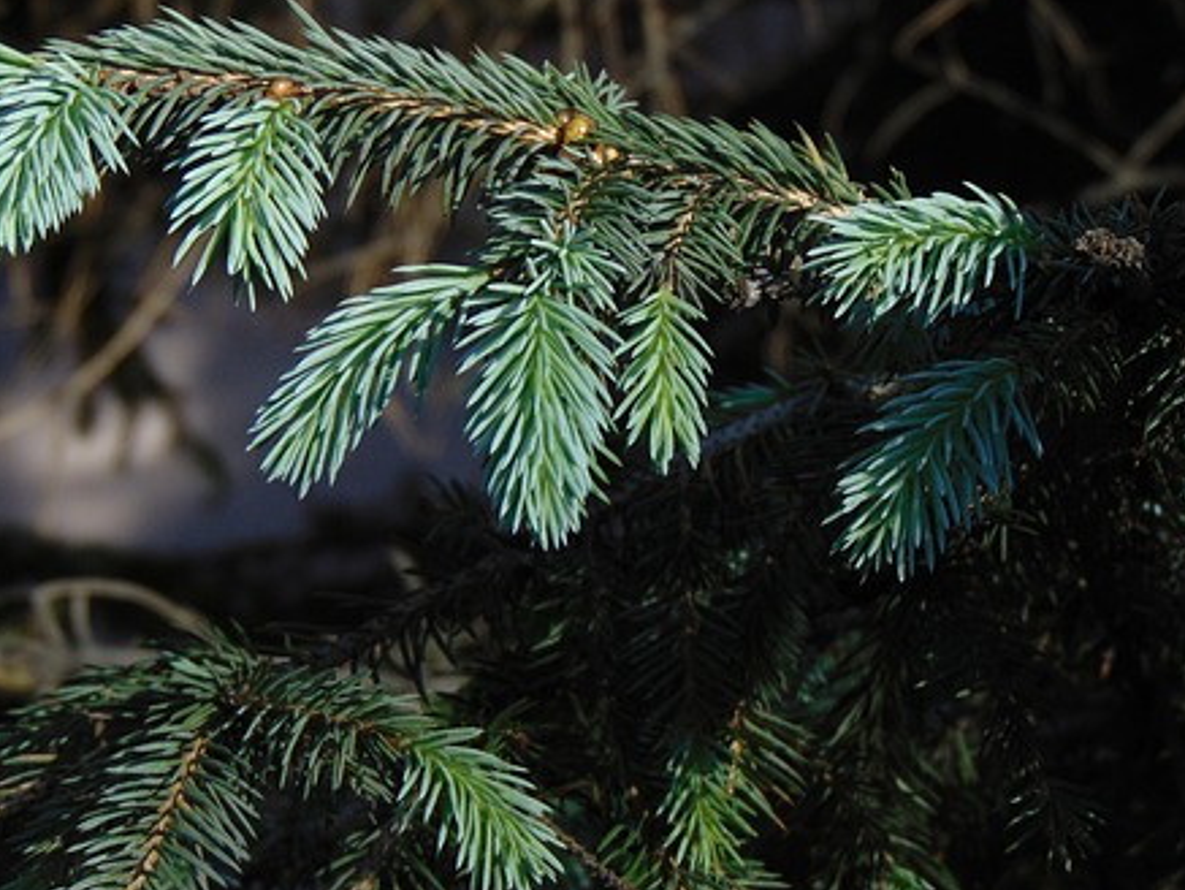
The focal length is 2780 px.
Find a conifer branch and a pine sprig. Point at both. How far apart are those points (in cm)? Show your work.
Conifer branch: pixel (920, 253), depth ≈ 76.5 cm
Pine sprig: pixel (394, 137), depth ≈ 80.9 cm
Offset in the image plane ≈ 15.0 cm
Depth offset = 80.9 - 76.5 = 4.4 cm
Total distance = sqrt(offset in the image plane^2 + depth offset^2) = sqrt(15.0^2 + 4.4^2) = 15.6 cm
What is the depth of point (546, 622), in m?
0.883
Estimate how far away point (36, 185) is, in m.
0.766
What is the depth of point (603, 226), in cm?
76.6
